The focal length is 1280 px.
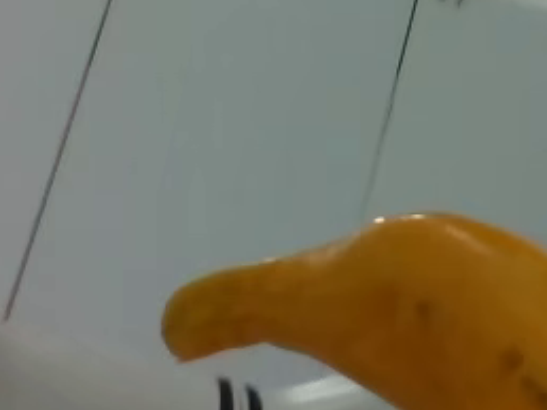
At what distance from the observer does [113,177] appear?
56.22 inches

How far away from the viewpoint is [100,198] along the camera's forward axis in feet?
4.666

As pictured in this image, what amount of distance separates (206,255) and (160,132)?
0.148 metres

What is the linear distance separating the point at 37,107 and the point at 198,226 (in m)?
0.221

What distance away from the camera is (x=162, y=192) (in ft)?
4.674

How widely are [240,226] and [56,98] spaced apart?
0.811 ft

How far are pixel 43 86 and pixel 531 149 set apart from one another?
545mm

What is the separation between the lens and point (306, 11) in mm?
1464

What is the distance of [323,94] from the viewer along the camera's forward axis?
144.6 cm

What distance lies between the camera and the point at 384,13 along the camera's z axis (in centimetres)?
146.0

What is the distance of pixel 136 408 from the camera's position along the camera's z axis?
44.3cm

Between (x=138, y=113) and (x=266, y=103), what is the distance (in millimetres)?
140

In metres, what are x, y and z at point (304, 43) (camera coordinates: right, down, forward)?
(0.034, -0.183, 1.458)

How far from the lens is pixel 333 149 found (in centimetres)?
143.1

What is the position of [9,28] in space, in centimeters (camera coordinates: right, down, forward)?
(-29.1, -19.6, 146.5)

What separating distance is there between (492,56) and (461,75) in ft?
0.142

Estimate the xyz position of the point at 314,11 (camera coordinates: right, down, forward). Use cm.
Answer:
(4.7, -22.1, 146.4)

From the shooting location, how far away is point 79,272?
1.402 meters
